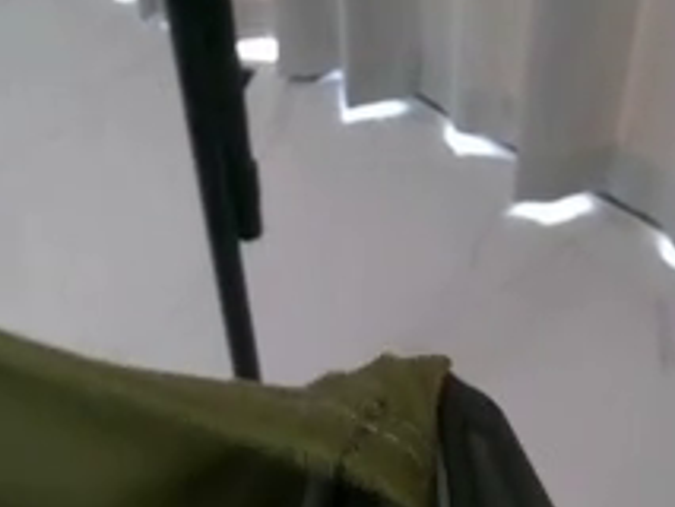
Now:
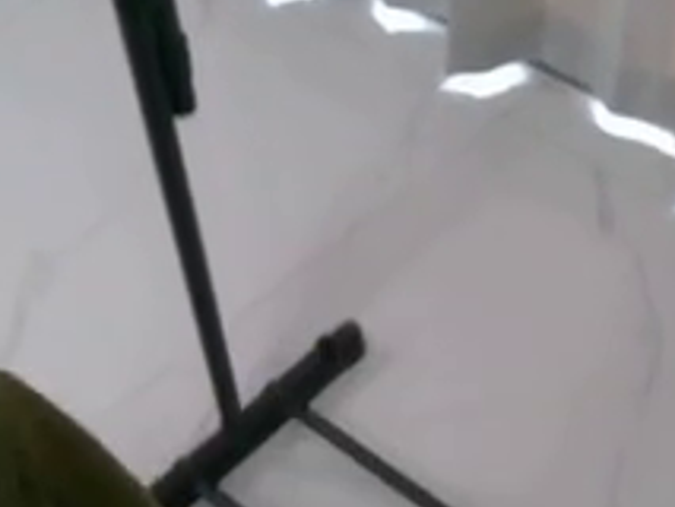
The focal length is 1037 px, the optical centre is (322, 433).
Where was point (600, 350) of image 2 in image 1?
[656, 489]
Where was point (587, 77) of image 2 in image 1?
[656, 213]
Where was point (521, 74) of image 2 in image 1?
[588, 205]
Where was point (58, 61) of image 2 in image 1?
[134, 166]
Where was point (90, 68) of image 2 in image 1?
[164, 174]
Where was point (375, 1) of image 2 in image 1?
[447, 125]
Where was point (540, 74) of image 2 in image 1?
[608, 206]
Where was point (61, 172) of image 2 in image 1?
[127, 274]
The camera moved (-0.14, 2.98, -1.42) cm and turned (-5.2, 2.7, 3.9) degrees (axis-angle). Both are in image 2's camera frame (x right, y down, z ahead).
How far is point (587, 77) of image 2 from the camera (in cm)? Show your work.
Match in image 1: (656, 213)
Lens distortion: small
With the camera's turn undone = (656, 213) rotated by (5.2, -2.7, -3.9) degrees = (591, 95)
Disparity in y = 95 − 77 = 18 px
Pixels from centre = 95 − 433 = -338 px
Depth = (focal length × move down − pixels from centre × move ahead) ÷ disparity = (1037 × 2.98 − (-338) × (-1.42)) ÷ 18 = (3090.26 − 479.96) ÷ 18 = 2610.3 ÷ 18 = 145.0 cm
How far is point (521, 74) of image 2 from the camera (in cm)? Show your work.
Match in image 1: (588, 205)
Lens distortion: small
With the camera's turn undone = (588, 205) rotated by (5.2, -2.7, -3.9) degrees = (523, 91)
Disparity in y = 91 − 74 = 17 px
Pixels from centre = 91 − 433 = -342 px
Depth = (focal length × move down − pixels from centre × move ahead) ÷ disparity = (1037 × 2.98 − (-342) × (-1.42)) ÷ 17 = (3090.26 − 485.64) ÷ 17 = 2604.62 ÷ 17 = 153.2 cm
